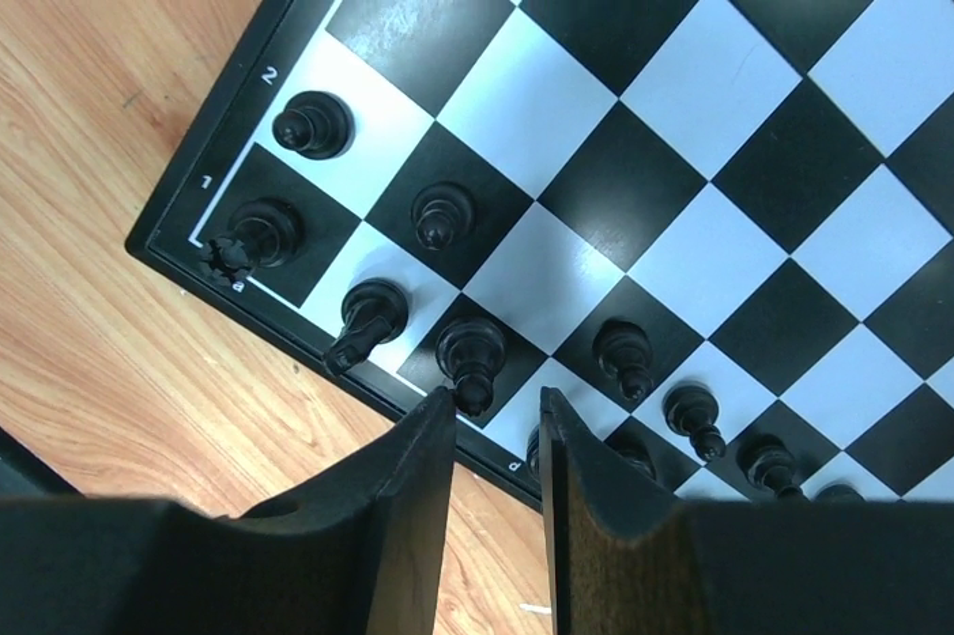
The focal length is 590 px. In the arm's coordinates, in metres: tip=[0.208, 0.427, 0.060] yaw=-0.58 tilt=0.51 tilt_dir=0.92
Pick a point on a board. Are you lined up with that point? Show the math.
Board: at (783, 180)
Spot straight below the gripper: (496, 395)
Offset right in the image ≈ 0.074 m
Offset up in the image ≈ 0.053 m
Image right, in the arm's axes = (cos(yaw), sin(yaw)) = (cos(-0.58), sin(-0.58)) = (0.836, -0.548)
Image up, in the arm's axes = (-sin(yaw), cos(yaw)) = (0.548, 0.836)
Move = offset right × image right + offset up × image up = 0.074 × (0.836, -0.548) + 0.053 × (0.548, 0.836) = (0.091, 0.004) m
Target = tip + move = (0.208, 0.427) + (0.091, 0.004) = (0.299, 0.431) m
Length of the move = √(0.091² + 0.004²) = 0.091 m
Lined up (within 0.02 m)? 0.091 ≥ 0.02, so no
